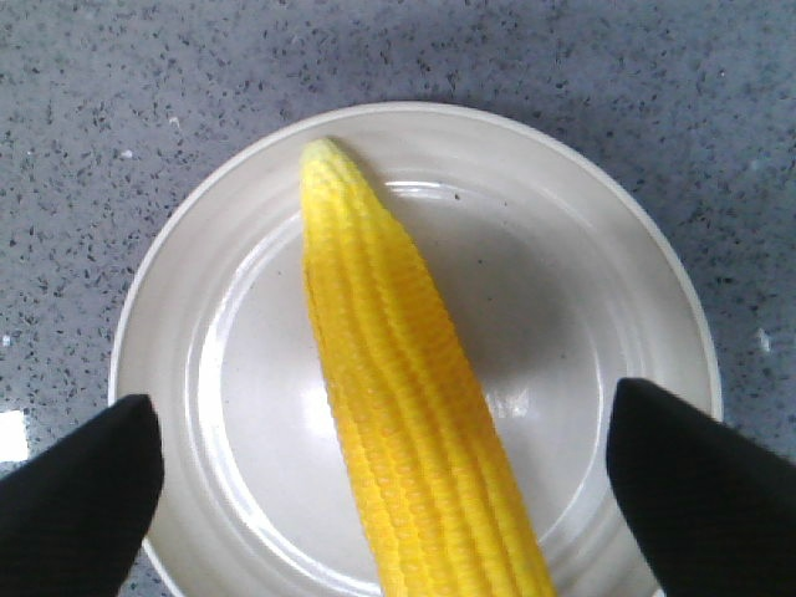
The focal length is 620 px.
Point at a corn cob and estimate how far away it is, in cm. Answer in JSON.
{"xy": [443, 515], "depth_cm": 16.4}
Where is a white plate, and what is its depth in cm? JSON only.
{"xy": [570, 297], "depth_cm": 20.9}
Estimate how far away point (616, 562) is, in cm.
20.2
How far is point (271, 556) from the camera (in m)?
0.223
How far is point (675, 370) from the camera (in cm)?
19.7
